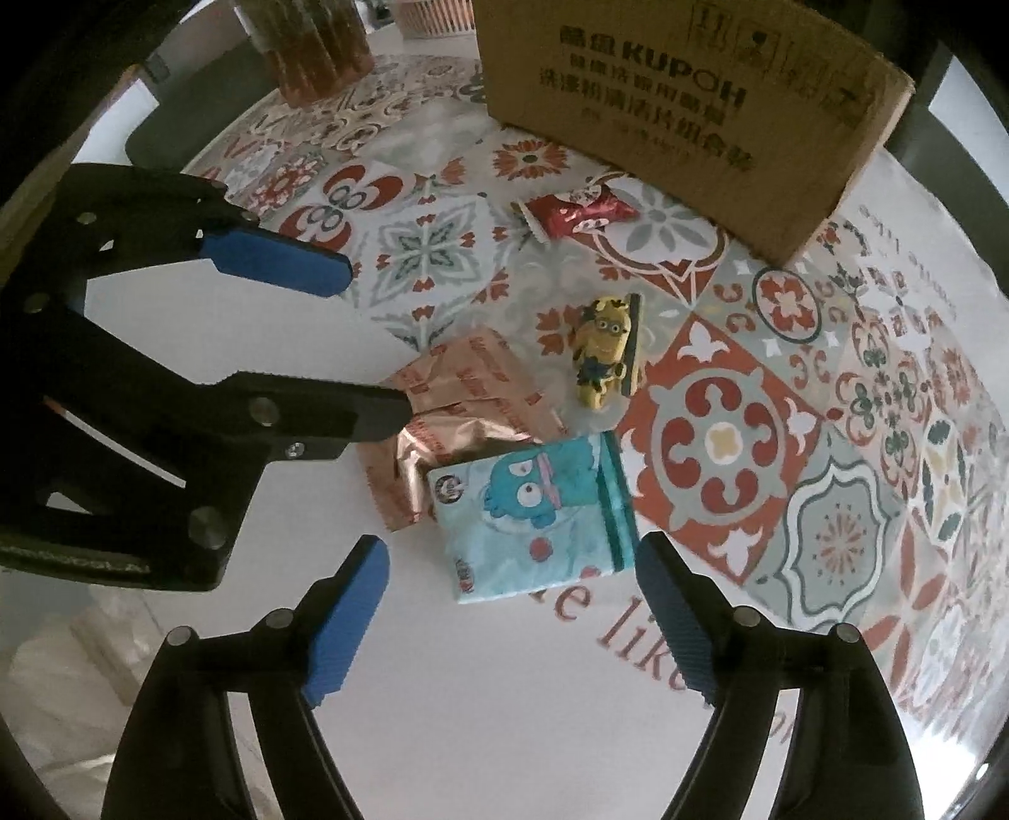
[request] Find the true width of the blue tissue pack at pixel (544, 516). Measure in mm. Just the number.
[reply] 67
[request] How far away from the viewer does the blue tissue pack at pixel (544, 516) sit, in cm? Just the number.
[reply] 13.3
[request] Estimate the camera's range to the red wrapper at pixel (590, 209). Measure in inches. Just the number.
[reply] 6.9
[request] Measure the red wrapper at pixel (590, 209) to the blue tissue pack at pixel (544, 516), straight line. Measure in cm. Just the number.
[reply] 15.4
